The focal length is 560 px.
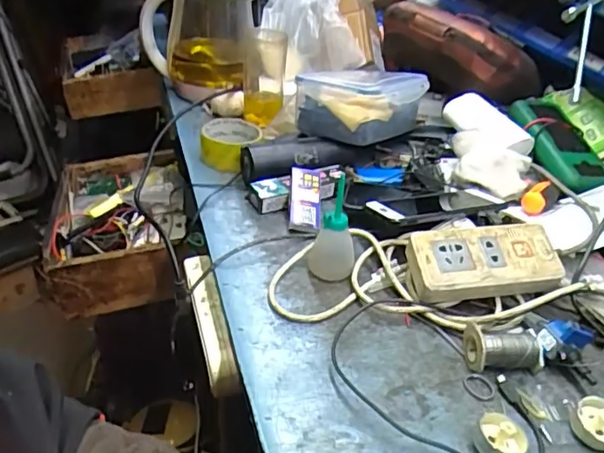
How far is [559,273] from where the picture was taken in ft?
1.83

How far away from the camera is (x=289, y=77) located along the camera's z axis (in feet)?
3.20

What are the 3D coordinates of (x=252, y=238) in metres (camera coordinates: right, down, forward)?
(-0.058, 0.014, 0.662)

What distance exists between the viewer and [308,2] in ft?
2.97

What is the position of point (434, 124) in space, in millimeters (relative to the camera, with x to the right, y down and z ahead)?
(227, -175, 955)

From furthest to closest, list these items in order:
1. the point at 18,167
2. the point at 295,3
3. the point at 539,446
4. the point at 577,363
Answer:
the point at 18,167, the point at 295,3, the point at 577,363, the point at 539,446

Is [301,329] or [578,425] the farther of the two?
[301,329]

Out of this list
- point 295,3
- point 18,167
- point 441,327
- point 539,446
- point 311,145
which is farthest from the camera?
point 18,167

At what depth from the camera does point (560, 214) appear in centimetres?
68.5

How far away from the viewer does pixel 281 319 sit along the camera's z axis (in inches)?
21.61

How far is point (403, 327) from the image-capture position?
55.1 centimetres

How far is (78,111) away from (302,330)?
114.3 centimetres

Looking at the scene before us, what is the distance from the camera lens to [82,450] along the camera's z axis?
1.094 feet

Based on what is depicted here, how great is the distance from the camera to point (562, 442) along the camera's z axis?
448mm

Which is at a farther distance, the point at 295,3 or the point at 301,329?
the point at 295,3

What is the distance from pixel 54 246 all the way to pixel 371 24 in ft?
2.06

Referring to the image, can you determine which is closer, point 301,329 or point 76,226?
point 301,329

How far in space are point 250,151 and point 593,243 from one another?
430 mm

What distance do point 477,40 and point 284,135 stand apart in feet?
1.06

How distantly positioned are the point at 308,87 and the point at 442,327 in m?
0.41

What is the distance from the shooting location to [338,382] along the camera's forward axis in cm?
48.4

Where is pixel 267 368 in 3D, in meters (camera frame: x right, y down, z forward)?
(-0.030, 0.124, 0.493)

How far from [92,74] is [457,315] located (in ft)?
4.03
